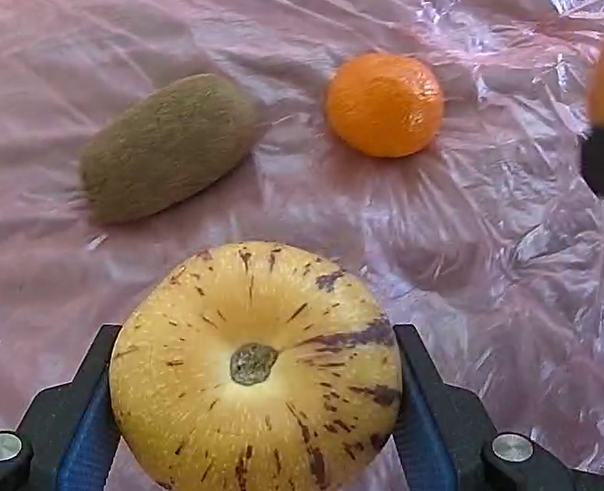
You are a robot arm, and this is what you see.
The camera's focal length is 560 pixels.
**Does the surface at 438,37 appear closer to the camera than the surface at 28,231 in this picture? Return JSON.**
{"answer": false}

**At what distance from the camera does the surface at 477,173 appear? In centimeters, please. Return JSON.**
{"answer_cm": 21.2}

**In terms of distance to the camera, which is greater: the surface at 101,254 or the surface at 215,474? Return JSON.**
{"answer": "surface at 101,254"}

**From the surface at 477,173, how far is the surface at 407,445? In centimeters, please. Return JSON.**
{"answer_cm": 13.9}

**camera to the surface at 407,445 distance pls
In centimeters, please. Return JSON.**
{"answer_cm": 9.9}

**What depth would a depth sensor at the camera report for the surface at 134,329? In centimeters, please. Return JSON.**
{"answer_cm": 9.3}

**How far do you reckon the surface at 28,231 is from the surface at 101,254? In centimeters, please. Return JSON.**
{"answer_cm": 3.1}

